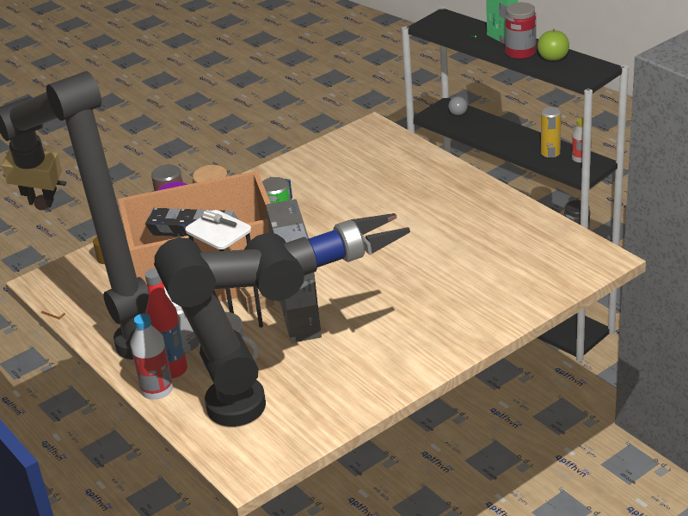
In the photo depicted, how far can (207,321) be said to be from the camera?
2316mm

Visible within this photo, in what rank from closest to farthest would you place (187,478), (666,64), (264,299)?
(264,299)
(666,64)
(187,478)

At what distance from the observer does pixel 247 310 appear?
8.913 ft

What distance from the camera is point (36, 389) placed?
12.900ft

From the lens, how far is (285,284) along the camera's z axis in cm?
230.7

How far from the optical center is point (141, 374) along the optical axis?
8.185ft

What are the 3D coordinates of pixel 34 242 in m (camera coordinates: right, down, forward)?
(-1.057, -0.051, 4.561)

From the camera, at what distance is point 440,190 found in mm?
3034

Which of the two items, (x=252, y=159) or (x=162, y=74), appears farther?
(x=162, y=74)

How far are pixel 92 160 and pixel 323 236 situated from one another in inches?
17.65

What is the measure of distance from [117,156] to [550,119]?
1996 millimetres

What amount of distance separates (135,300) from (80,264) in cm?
39.2

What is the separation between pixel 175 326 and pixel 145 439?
1.281m

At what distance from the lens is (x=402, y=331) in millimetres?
2632

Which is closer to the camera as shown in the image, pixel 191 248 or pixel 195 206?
pixel 191 248

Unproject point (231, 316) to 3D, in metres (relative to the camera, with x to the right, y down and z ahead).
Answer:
(-0.218, 0.114, 2.586)

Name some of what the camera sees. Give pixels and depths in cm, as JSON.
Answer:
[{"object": "bottle", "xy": [166, 322], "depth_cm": 249.5}]

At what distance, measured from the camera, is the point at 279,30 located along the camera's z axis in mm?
5748
